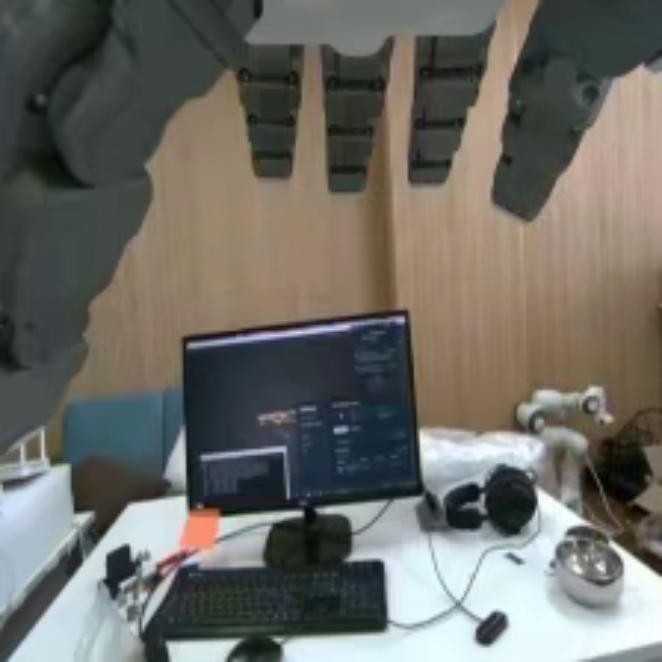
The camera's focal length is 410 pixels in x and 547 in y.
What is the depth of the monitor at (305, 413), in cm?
95.9
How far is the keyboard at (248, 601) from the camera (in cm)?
80.0
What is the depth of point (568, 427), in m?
2.87
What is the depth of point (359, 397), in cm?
94.8
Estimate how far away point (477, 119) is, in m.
2.58
